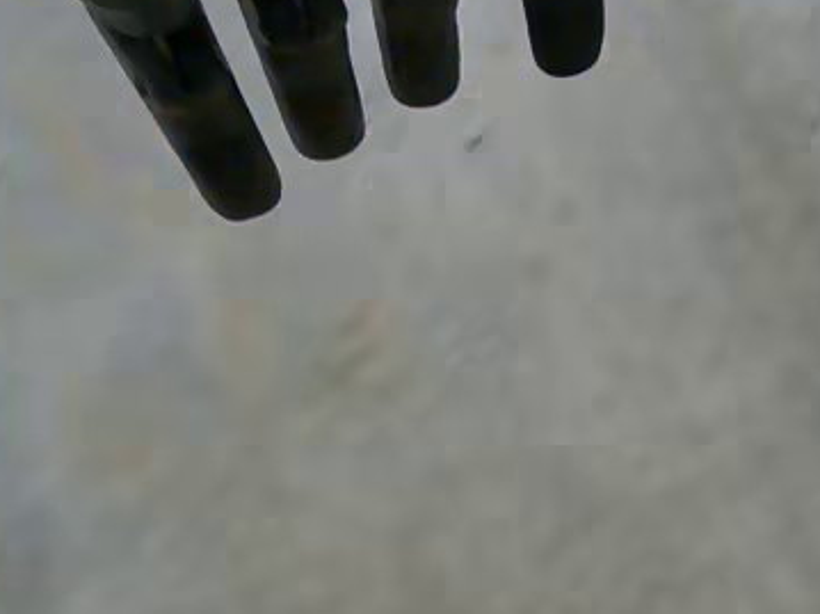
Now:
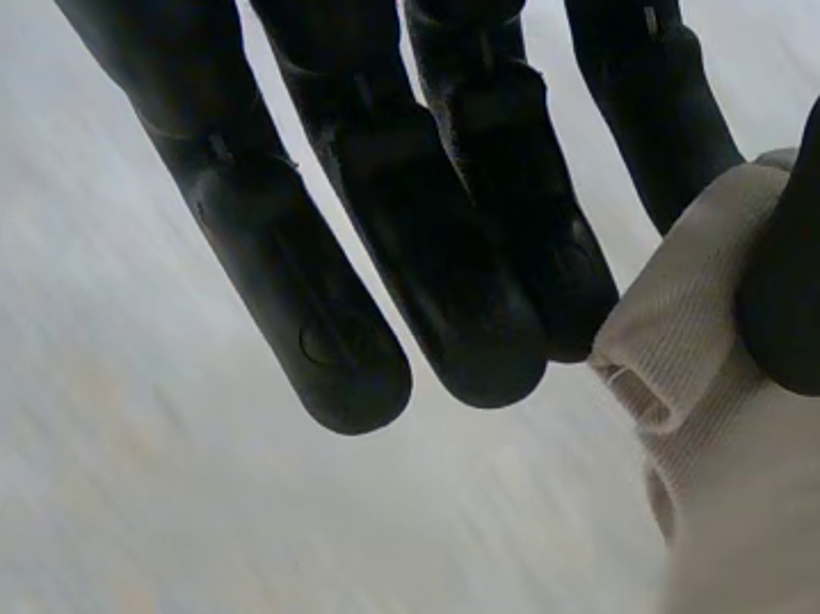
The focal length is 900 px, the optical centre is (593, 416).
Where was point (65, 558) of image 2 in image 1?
out of view
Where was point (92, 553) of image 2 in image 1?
out of view
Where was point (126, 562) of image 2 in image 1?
[10, 5]
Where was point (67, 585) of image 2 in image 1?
out of view
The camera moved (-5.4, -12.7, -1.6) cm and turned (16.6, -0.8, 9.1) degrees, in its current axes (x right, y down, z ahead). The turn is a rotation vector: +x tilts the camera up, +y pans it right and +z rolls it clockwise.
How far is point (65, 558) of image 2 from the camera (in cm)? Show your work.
Match in image 1: out of view, so can't triangulate
Estimated depth ≈ 59.9 cm
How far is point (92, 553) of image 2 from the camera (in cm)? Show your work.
Match in image 1: out of view, so can't triangulate
Estimated depth ≈ 60.2 cm
